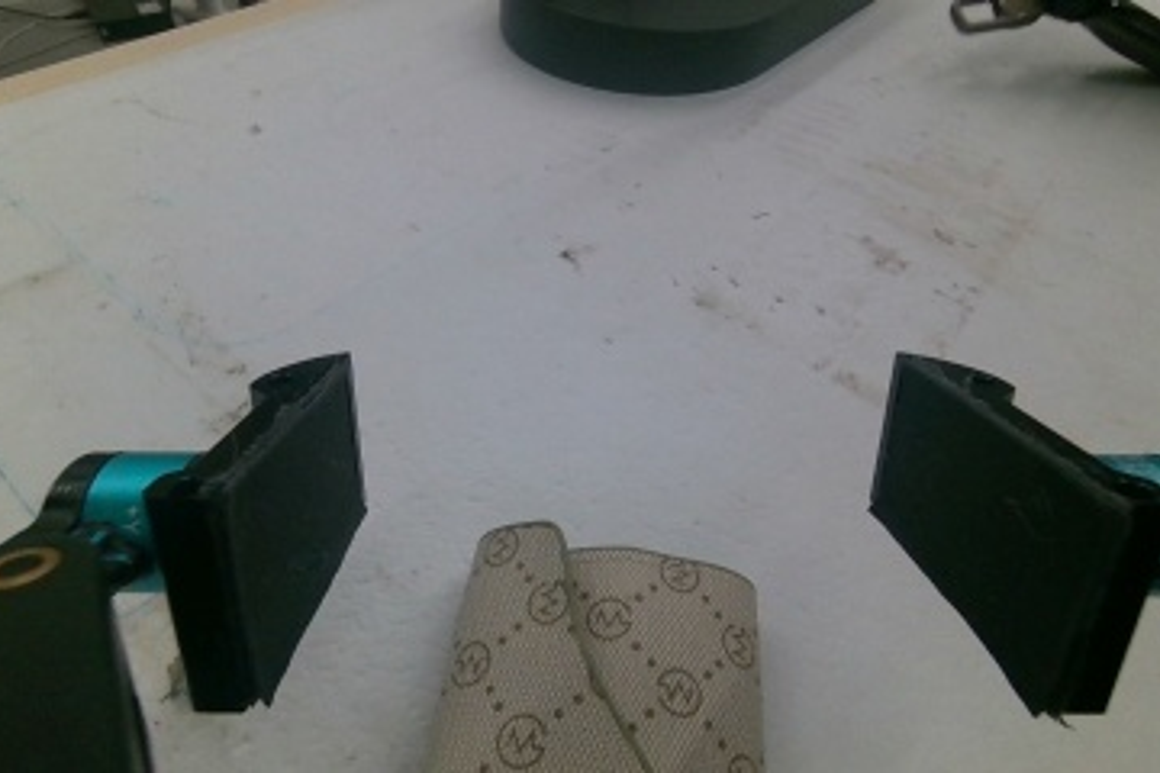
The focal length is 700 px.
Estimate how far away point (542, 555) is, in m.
0.14
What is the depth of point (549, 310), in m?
0.23
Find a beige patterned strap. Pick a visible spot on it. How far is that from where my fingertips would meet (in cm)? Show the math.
Where the fingertips would meet: pixel (617, 433), depth ≈ 11.4 cm
Beige patterned strap: pixel (600, 684), depth ≈ 11.9 cm
Forward = object depth - fingertip depth = 11.9 - 11.4 = 0.5 cm
Right of the fingertips ≈ -0.2 cm
Down from the fingertips ≈ 4.3 cm
Total distance = √(forward² + right² + down²) = √(0.5² + (-0.2)² + 4.3²) = 4.3 cm
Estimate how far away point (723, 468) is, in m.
0.19
